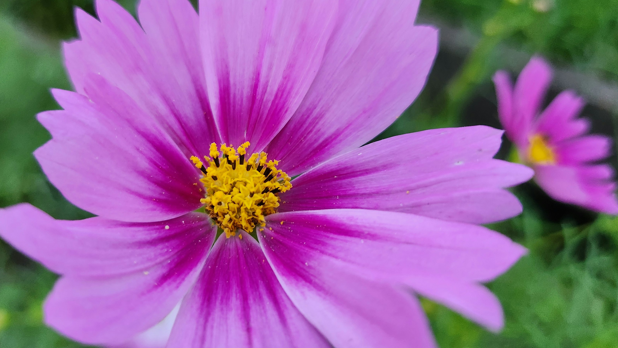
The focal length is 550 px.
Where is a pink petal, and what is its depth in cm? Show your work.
Pixel: (381, 278)
Edge pixels: (270, 262), (488, 300)
Span in pixels = √((488 − 270)² + (300 − 262)²) = 221 px
True span ≈ 3.4 cm
Distance = focal length × true span / span in pixels = 550 × 3.4 / 221 = 8.5 cm
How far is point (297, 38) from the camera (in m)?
0.095
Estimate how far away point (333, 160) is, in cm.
10.1
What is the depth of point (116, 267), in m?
0.083
